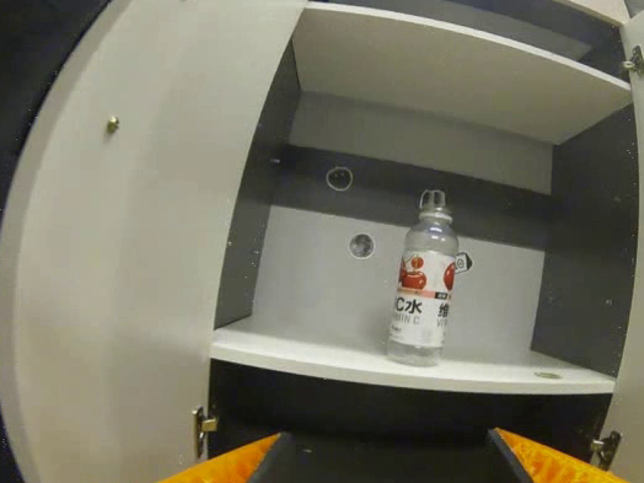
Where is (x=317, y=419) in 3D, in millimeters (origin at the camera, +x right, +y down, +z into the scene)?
(-17, 314, 557)

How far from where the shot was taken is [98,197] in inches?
6.00

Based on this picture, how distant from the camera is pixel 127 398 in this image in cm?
18.6

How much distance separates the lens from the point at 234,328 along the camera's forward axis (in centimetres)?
45.5

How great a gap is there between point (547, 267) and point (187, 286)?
542 mm

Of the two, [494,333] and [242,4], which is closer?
[242,4]

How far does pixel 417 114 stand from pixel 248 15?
1.359 ft

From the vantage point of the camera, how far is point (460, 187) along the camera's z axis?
23.28 inches

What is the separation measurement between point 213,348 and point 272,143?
31.0 centimetres

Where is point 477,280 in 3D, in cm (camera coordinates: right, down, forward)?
(24.3, 7.0, 58.0)

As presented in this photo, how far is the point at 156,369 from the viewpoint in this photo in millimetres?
225

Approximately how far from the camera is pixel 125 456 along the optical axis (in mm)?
175

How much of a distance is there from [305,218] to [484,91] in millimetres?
342

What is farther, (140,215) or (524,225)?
(524,225)

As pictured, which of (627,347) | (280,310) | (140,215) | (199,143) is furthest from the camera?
(280,310)

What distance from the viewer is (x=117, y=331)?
179 millimetres

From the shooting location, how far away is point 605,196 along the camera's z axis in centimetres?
42.2

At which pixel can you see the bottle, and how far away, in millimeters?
(423,280), 375 millimeters
